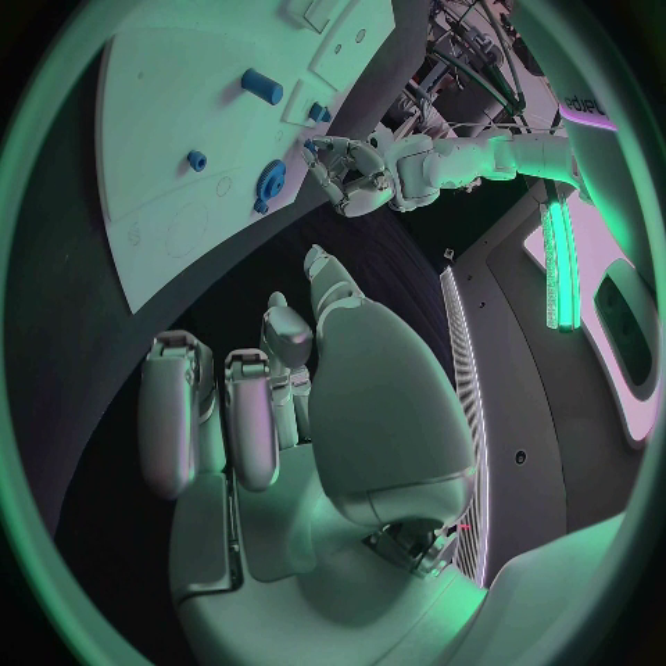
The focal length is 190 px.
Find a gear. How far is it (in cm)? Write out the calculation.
Position in the image: (271, 182)
Endpoints: (256, 211), (281, 162)
Apparent size = √((281 − 256)² + (211 − 162)²) = 55 px
Physical size ≈ 7.7 cm
Depth = focal length × physical size / apparent size = 190 × 7.7 / 55 = 26.6 cm
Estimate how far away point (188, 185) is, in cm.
13.3
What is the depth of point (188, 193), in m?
0.139
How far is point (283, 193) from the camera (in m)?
0.344
